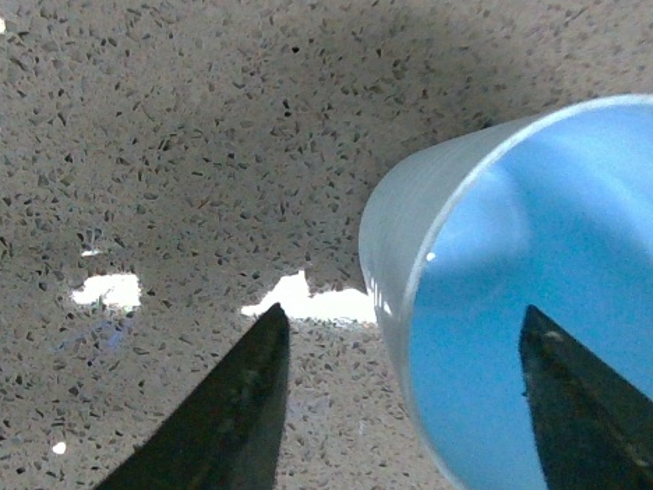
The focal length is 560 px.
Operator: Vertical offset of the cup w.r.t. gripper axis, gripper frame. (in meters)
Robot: Up by 0.004 m
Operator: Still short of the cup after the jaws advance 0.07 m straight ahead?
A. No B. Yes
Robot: A. No
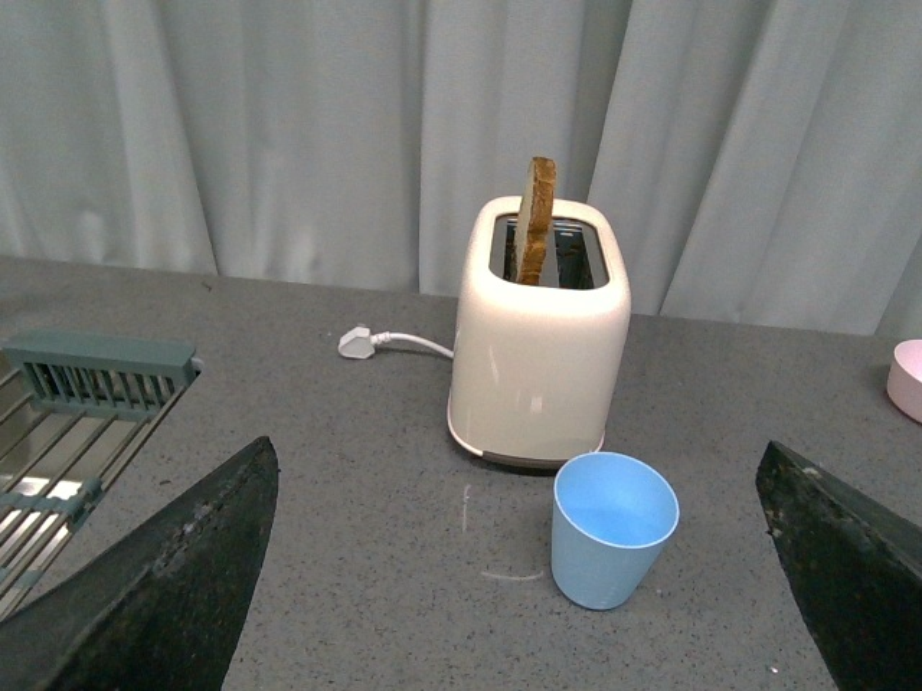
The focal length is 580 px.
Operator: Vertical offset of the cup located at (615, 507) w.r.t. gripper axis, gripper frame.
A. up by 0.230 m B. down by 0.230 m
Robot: B. down by 0.230 m
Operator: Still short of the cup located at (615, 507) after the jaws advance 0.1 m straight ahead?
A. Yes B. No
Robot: A. Yes
